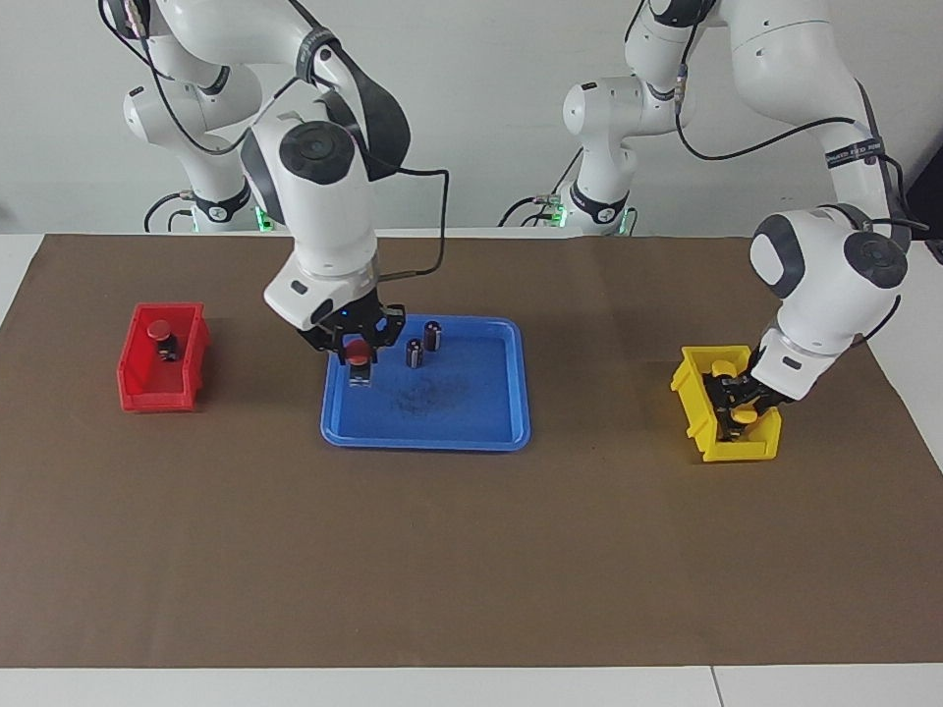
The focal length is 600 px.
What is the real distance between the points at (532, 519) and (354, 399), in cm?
34.5
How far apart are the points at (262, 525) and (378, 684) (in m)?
0.271
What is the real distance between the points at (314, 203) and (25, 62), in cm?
147.9
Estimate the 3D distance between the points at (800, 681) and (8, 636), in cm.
103.6
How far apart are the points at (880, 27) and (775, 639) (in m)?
1.616
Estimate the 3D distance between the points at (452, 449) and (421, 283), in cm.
36.0
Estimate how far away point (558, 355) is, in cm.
107.5
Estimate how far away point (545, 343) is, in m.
1.092
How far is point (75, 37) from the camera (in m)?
1.499
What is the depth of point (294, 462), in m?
0.947
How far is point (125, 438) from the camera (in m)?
0.966
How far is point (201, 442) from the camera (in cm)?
96.5
